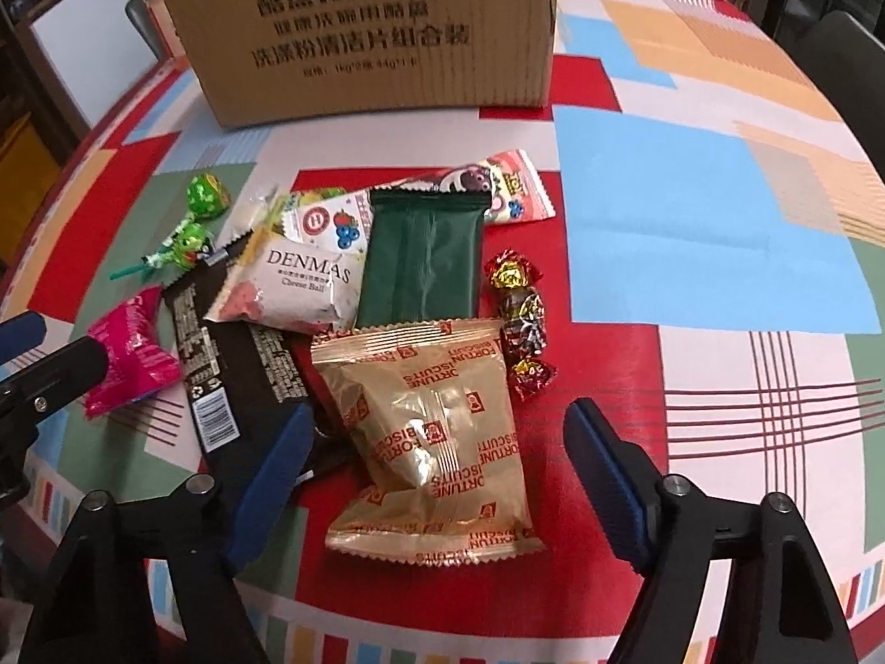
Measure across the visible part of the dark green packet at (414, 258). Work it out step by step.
Actual size: about 4.7 cm
Endpoints: (367, 253), (480, 265)
Size in pixels = sqrt((480 - 367)^2 + (265 - 253)^2) = 114 px
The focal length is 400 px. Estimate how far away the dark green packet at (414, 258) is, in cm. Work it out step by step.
Depth = focal length * actual size / size in pixels = 400 * 4.7 / 114 = 16.5 cm
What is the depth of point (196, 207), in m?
0.199
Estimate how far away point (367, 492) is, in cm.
11.1
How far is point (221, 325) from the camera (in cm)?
15.8
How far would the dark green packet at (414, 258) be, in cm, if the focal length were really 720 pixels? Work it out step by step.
Depth = focal length * actual size / size in pixels = 720 * 4.7 / 114 = 29.7 cm
